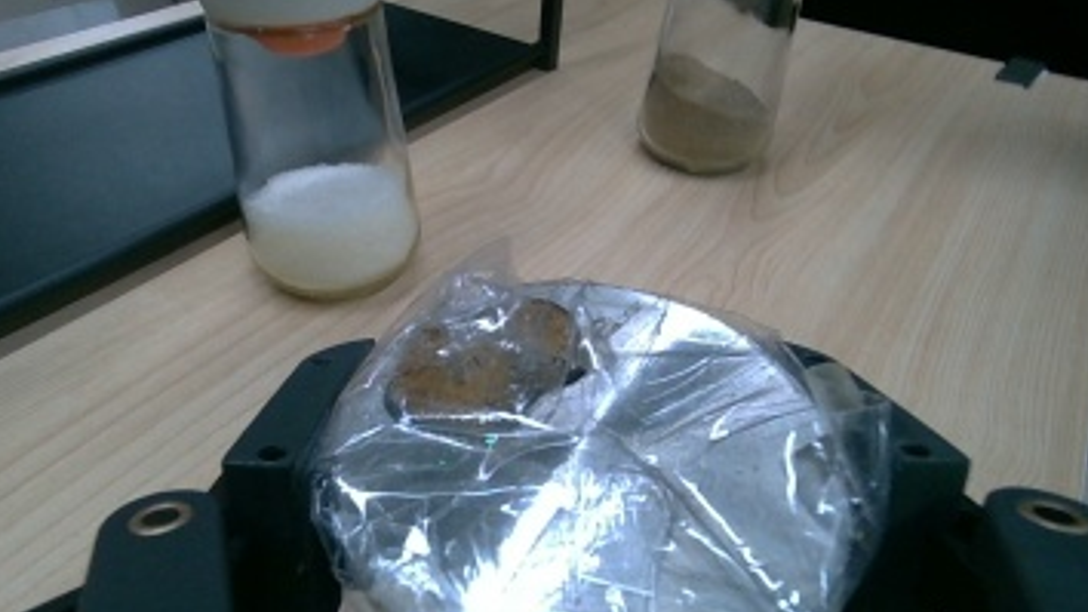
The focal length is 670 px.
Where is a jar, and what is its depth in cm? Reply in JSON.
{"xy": [299, 32], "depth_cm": 22.6}
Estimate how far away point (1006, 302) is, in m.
0.308
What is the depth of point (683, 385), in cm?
8.2
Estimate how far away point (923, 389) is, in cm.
26.5
